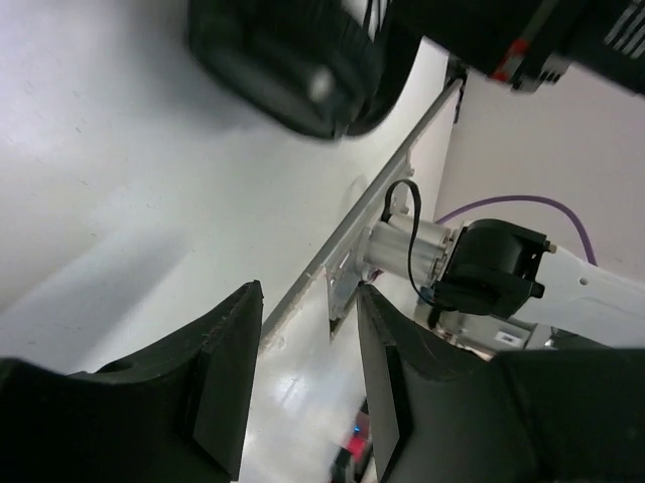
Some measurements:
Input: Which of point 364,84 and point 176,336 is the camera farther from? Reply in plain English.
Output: That's point 364,84.
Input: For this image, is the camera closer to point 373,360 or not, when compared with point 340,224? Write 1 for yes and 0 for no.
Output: 1
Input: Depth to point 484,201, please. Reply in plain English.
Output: Roughly 28.1 inches from the viewpoint.
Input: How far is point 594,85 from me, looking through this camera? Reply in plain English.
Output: Looks like 21.0 inches.
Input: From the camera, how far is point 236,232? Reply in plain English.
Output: I'd say 8.9 inches.
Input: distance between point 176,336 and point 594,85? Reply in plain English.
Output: I get 25.2 inches.
